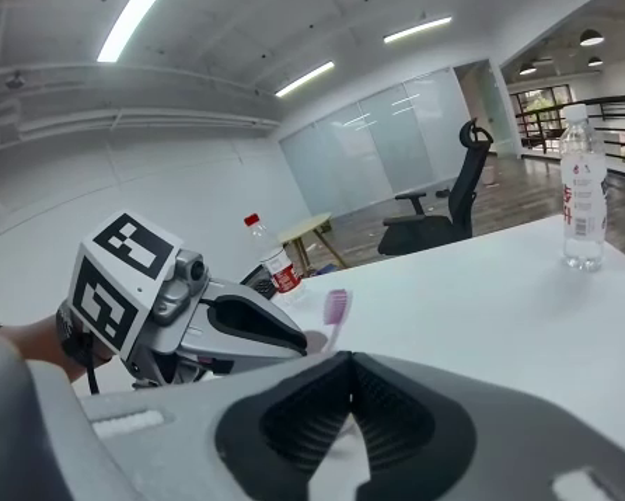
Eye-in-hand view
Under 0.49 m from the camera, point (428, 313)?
yes
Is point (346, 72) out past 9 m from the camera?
no
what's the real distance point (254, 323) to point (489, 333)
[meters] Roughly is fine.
0.3
